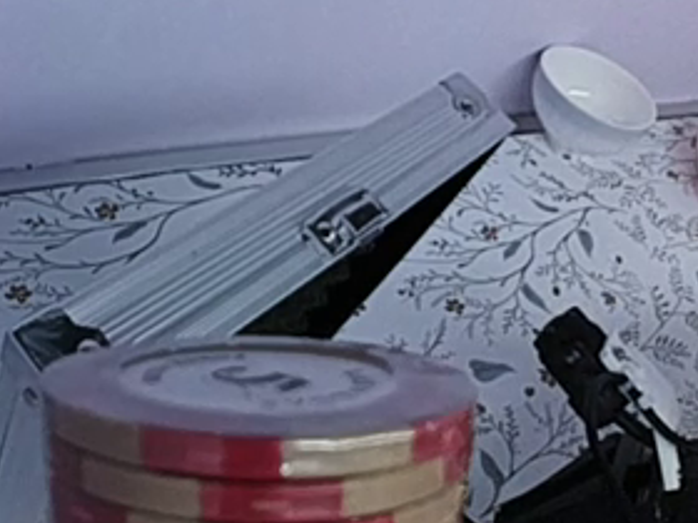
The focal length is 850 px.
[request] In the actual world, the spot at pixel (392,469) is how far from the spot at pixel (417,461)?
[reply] 0.3 cm
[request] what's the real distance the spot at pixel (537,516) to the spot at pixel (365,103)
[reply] 39.5 cm
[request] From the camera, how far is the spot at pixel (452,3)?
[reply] 65.1 cm
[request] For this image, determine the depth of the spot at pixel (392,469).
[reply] 6.6 cm
